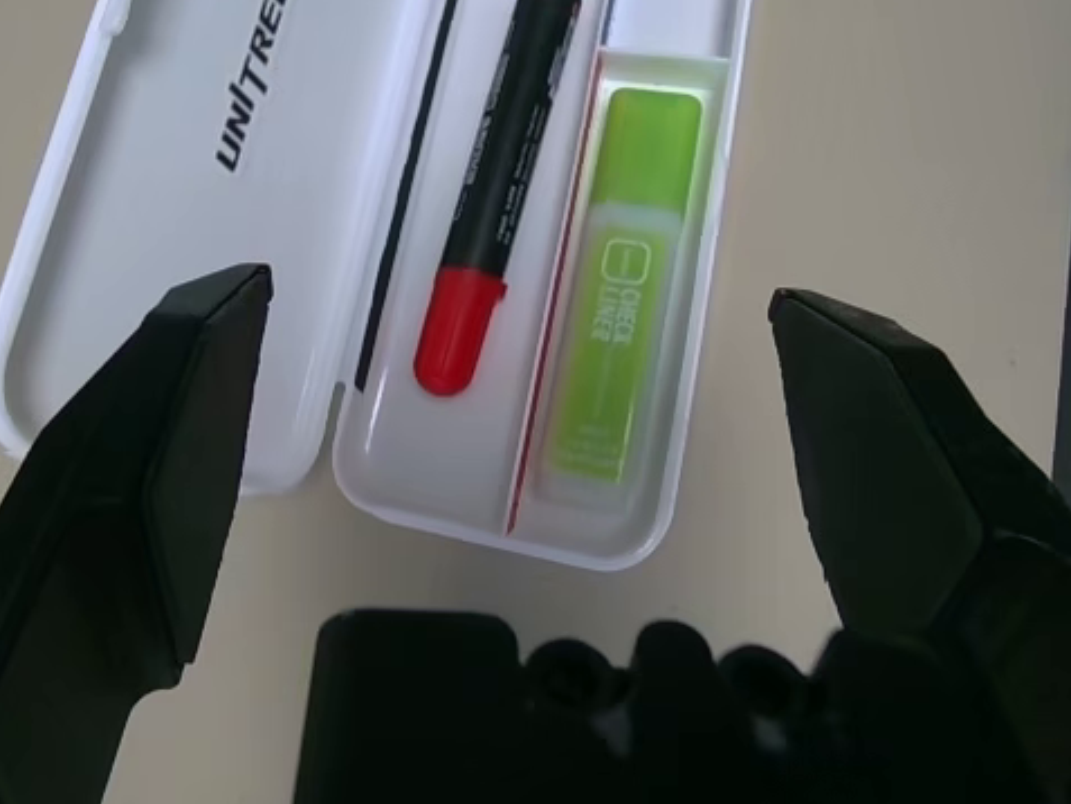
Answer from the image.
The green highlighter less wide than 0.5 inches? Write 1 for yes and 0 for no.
0

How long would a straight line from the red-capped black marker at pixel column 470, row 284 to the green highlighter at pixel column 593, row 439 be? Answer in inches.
1.9 inches

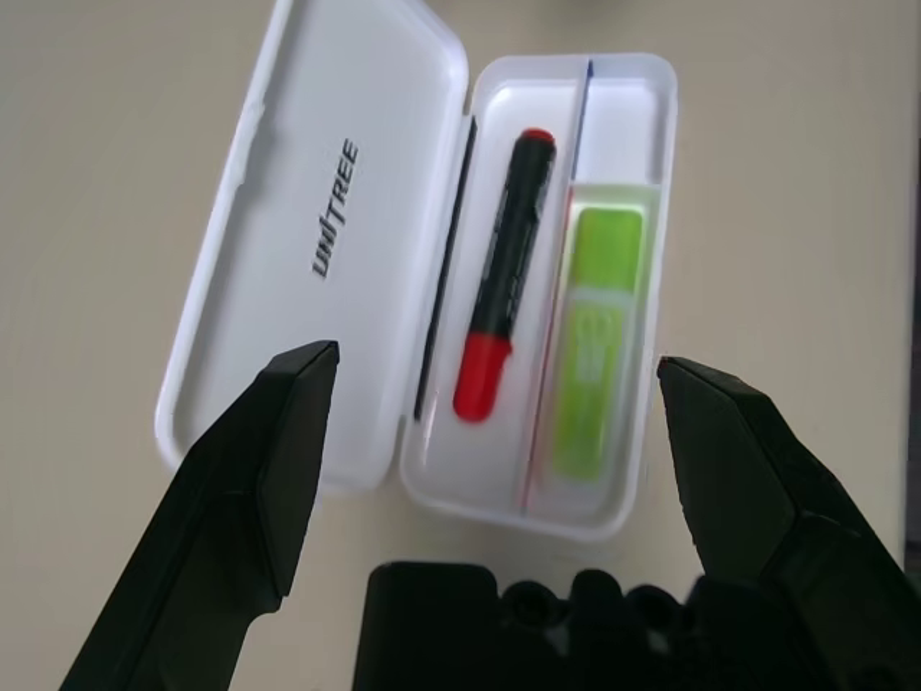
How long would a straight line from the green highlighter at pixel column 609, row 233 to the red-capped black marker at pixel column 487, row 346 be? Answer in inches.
2.5 inches

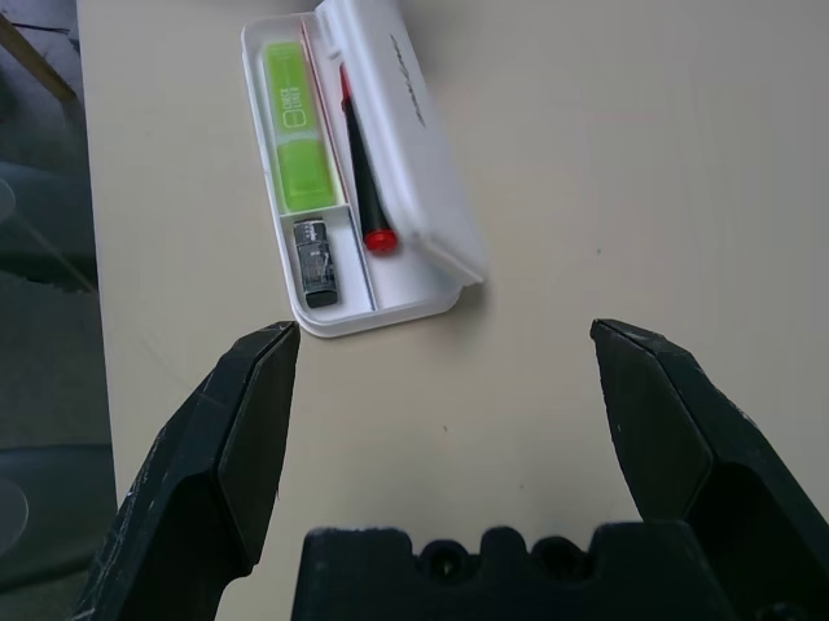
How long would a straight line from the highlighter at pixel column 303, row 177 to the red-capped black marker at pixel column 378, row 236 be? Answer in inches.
2.1 inches

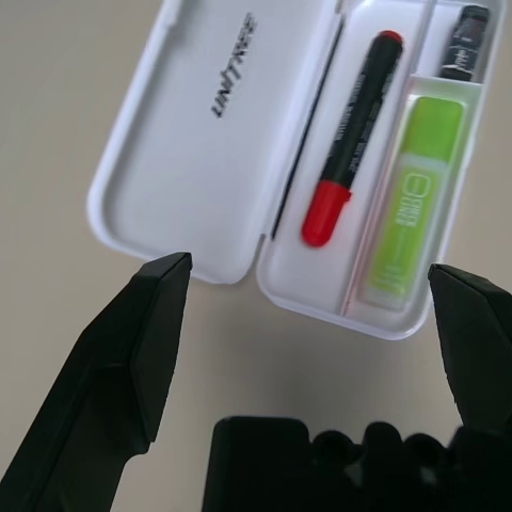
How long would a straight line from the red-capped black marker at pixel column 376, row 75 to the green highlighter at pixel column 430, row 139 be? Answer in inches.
1.8 inches

